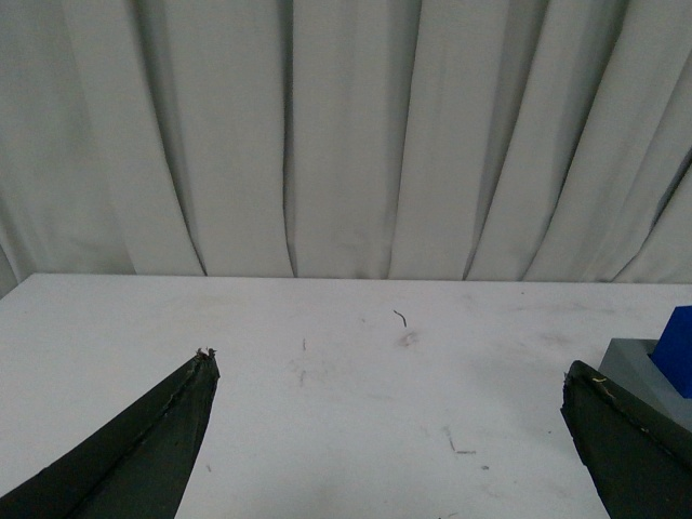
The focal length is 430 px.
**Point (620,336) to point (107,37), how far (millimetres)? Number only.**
658

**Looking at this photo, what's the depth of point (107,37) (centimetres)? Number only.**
41.5

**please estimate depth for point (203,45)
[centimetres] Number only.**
42.8

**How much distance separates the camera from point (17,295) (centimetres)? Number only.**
56.7

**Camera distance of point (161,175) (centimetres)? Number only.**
50.3

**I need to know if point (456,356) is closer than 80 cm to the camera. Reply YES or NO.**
YES.

